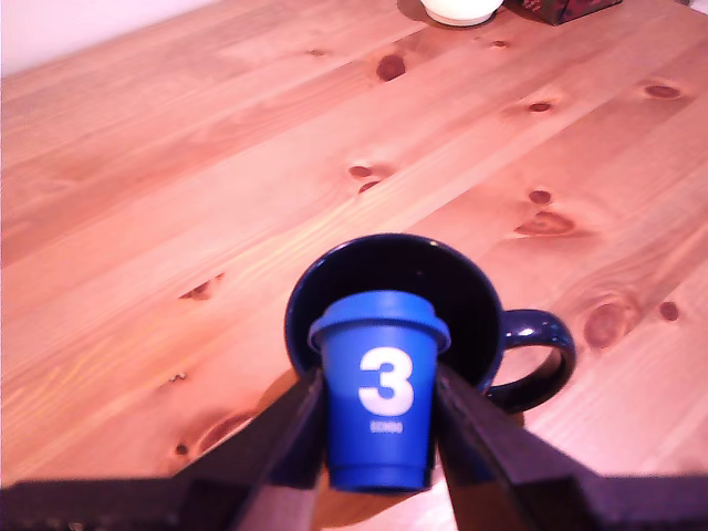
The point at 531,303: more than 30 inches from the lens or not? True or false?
false
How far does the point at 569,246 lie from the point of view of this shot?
12.9 inches
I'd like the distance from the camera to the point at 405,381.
4.3 inches
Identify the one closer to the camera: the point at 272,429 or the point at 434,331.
the point at 272,429
